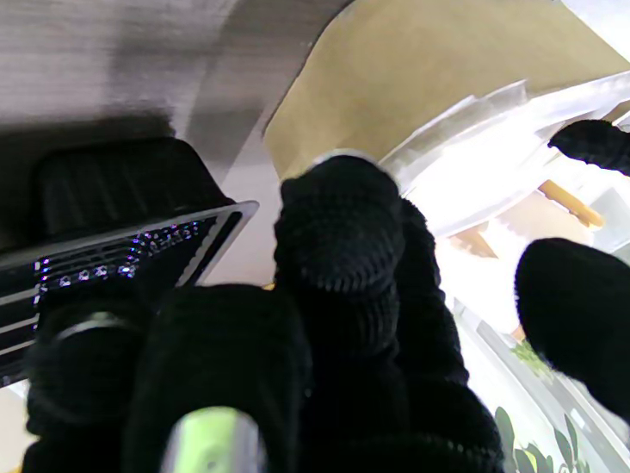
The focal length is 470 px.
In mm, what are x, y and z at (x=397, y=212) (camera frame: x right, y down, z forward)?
(13, -4, 73)

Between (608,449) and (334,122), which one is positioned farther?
(608,449)

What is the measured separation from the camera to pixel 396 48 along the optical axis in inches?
5.66

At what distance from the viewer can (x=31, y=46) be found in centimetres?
10.3

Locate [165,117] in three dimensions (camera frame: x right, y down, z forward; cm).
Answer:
(-5.0, -4.0, 15.3)

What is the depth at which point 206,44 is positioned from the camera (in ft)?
0.430

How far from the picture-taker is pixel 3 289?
14.0 cm

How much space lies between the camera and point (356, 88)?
0.150 meters

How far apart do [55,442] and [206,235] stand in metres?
0.109

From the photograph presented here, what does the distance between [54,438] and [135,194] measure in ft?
0.291

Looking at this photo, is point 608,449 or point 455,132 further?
point 608,449

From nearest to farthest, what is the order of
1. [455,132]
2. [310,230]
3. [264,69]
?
[310,230]
[455,132]
[264,69]

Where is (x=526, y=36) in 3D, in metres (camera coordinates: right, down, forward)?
(0.072, -0.068, 0.160)

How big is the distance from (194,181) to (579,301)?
0.118 m

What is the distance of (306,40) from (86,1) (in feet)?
0.241

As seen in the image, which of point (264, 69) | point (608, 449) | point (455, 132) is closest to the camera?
point (455, 132)

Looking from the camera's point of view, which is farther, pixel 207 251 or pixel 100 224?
pixel 207 251

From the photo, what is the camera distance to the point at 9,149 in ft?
0.424

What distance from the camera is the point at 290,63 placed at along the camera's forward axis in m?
0.160

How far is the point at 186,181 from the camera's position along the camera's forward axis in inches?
6.09

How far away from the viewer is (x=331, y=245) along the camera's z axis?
0.218 ft

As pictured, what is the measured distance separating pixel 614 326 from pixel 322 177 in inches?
1.94

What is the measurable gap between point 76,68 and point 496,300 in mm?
596
